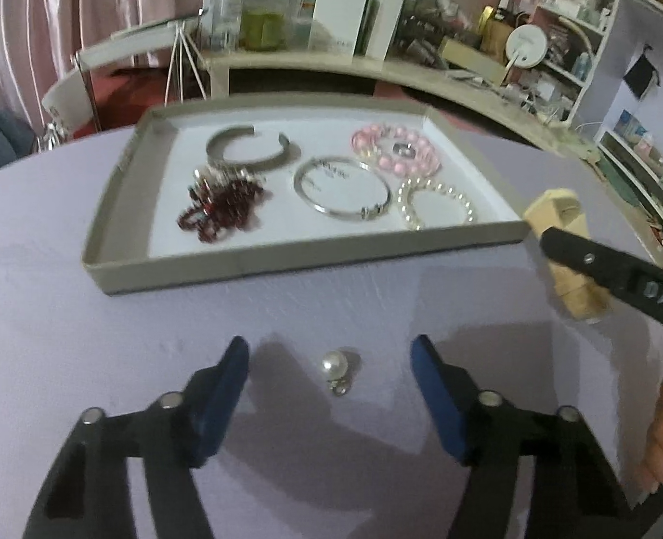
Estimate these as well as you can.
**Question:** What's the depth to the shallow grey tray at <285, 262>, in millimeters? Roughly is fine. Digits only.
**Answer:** 147

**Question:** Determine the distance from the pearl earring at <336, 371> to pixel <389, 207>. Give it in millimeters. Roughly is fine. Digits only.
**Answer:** 122

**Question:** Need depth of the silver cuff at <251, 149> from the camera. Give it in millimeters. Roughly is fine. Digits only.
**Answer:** 221

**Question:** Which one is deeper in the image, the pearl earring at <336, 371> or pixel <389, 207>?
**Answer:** pixel <389, 207>

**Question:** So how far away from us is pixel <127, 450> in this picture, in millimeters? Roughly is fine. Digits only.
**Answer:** 56

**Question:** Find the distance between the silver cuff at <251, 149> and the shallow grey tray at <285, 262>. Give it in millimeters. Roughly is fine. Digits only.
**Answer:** 126

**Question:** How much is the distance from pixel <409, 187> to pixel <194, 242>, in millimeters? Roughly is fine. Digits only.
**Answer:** 156

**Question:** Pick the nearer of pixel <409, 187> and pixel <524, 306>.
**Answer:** pixel <524, 306>

